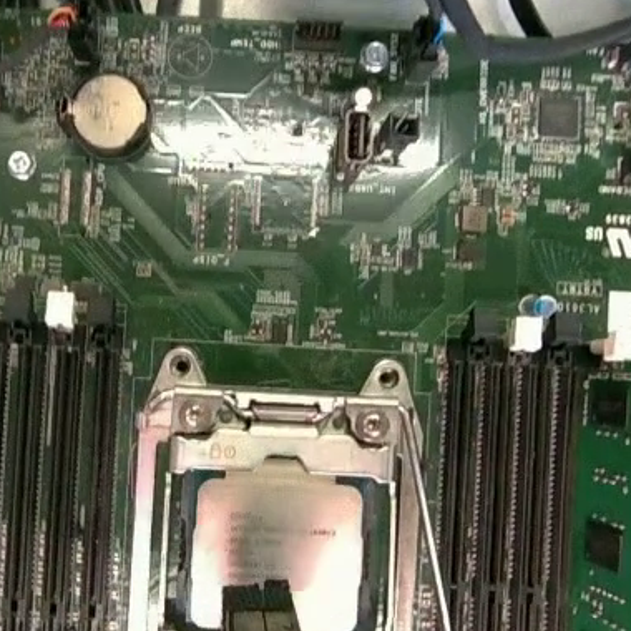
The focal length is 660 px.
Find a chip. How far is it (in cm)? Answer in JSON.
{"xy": [558, 110], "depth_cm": 18.0}
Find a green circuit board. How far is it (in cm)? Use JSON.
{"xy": [229, 246], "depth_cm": 17.8}
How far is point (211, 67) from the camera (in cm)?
18.0
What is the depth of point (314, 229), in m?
0.179
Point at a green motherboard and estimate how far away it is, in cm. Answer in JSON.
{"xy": [573, 196], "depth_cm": 17.9}
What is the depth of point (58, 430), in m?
0.174
